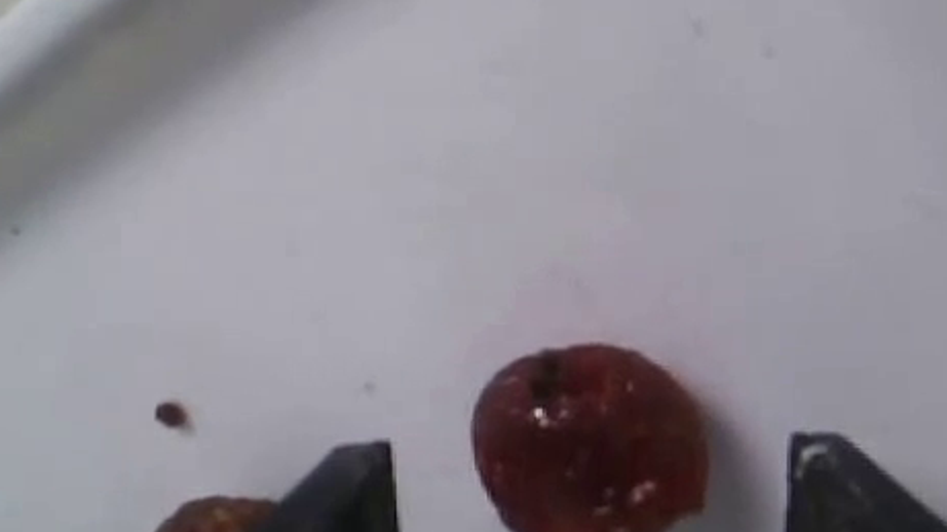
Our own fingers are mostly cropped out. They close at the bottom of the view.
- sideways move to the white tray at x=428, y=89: Left 0.021 metres
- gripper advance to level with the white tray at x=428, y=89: 0.025 metres
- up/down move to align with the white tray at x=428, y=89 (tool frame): Up 0.045 metres
